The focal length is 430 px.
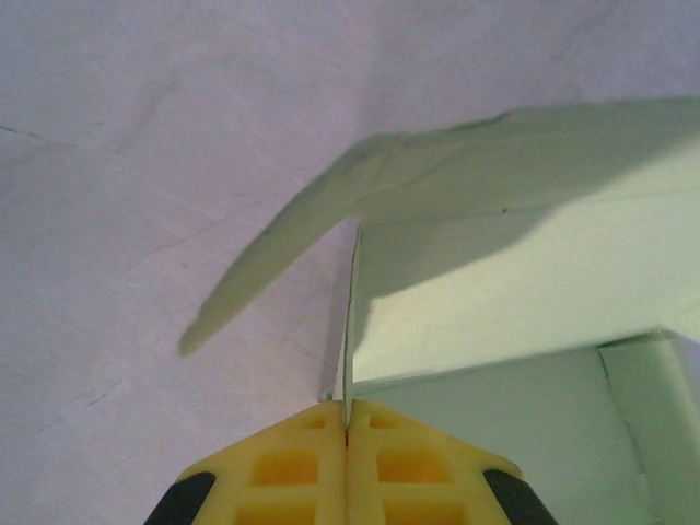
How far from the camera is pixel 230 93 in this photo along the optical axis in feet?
0.631

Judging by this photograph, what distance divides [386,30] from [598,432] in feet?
0.777

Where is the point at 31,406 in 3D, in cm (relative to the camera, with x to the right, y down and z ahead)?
(-12.3, 5.6, 16.8)

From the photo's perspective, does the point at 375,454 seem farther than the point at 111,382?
No

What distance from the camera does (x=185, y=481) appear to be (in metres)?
0.061

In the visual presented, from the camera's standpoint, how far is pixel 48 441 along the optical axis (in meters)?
0.168

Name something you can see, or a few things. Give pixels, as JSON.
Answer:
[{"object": "thin upright side panel", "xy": [352, 327]}]

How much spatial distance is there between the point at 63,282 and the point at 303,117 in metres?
0.124

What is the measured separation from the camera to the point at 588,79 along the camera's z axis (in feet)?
0.795

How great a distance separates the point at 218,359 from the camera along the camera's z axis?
18.6 cm

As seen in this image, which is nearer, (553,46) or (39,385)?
(39,385)

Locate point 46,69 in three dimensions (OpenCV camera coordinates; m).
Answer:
(-0.122, -0.080, 0.174)

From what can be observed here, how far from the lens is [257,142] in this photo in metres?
0.194

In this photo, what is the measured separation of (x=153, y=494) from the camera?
177mm

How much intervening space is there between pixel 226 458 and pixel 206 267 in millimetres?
130

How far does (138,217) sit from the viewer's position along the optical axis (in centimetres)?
18.1

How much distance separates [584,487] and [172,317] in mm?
223
